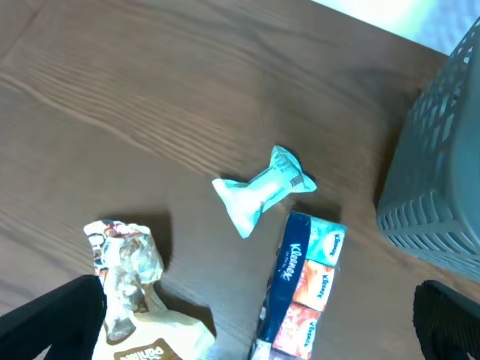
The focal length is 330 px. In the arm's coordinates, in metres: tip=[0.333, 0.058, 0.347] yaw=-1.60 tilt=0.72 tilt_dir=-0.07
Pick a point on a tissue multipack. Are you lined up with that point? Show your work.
Tissue multipack: pixel (302, 291)
Where the gripper would land if lowered straight down: (245, 273)
Offset right in the image ~ 0.068 m
Offset up in the image ~ -0.018 m
Image right, in the arm's axes = (cos(yaw), sin(yaw)) = (cos(-1.60), sin(-1.60)) = (-0.029, -1.000)
Image up, in the arm's axes = (-sin(yaw), cos(yaw)) = (1.000, -0.029)
Move = offset right * image right + offset up * image up = 0.068 * (-0.029, -1.000) + (-0.018) * (1.000, -0.029) = (-0.020, -0.067) m
New position = tip + move = (0.333, 0.058) + (-0.020, -0.067) = (0.313, -0.009) m
Distance to move = sqrt((-0.020)**2 + (-0.067)**2) = 0.070 m
Lined up (within 0.02 m)? 0.070 >= 0.02, so no
